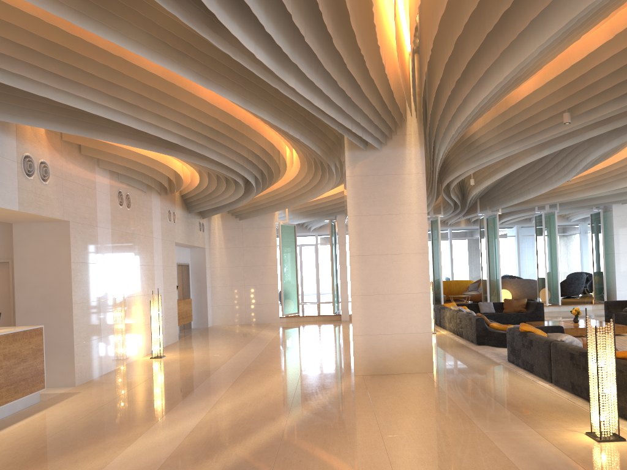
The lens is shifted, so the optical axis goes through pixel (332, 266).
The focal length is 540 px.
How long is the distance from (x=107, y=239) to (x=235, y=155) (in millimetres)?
2942

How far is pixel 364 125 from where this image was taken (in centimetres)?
734

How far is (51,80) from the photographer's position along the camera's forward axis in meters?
5.36

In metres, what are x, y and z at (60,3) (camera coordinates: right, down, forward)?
(-1.91, -1.85, 3.82)

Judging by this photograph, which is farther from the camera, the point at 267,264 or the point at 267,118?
the point at 267,264

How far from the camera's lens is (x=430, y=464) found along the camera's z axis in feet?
14.8

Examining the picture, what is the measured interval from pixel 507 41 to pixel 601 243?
51.7 feet

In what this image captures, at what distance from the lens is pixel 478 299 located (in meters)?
21.1

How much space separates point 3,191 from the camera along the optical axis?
680cm

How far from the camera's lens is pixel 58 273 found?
8510 millimetres

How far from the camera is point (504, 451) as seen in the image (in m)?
4.76

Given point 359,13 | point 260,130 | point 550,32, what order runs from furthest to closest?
point 260,130 → point 359,13 → point 550,32

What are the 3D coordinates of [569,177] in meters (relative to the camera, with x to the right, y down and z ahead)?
(5.30, -1.98, 12.11)

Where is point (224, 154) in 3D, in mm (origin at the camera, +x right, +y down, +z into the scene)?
(-1725, -1789, 8682)

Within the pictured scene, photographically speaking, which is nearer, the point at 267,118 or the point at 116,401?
the point at 267,118

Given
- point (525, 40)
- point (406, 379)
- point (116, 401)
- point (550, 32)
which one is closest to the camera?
point (550, 32)

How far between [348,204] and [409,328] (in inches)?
85.3

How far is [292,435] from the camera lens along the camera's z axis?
18.0 feet

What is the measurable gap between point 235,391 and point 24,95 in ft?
14.8

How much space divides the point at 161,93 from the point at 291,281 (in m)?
12.7

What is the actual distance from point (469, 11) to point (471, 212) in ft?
53.3

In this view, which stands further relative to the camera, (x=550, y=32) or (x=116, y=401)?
(x=116, y=401)

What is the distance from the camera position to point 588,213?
2232cm
